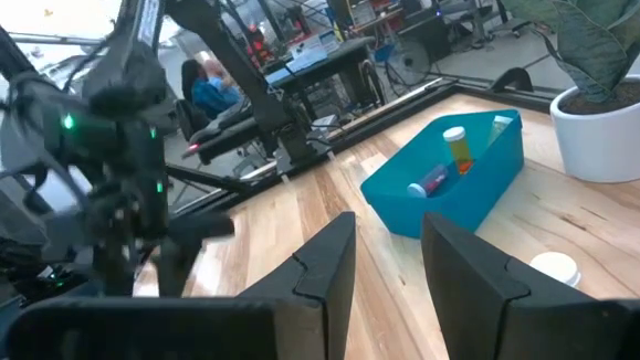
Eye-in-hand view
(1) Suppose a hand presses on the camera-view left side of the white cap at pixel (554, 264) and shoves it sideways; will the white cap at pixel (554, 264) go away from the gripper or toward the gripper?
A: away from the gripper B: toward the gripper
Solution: A
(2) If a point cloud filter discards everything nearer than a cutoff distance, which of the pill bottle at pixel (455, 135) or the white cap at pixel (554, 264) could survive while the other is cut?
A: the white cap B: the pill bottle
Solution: B
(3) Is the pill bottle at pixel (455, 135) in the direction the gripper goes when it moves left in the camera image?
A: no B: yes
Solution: A
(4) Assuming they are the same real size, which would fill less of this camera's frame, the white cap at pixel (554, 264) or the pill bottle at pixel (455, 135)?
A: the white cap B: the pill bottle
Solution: B
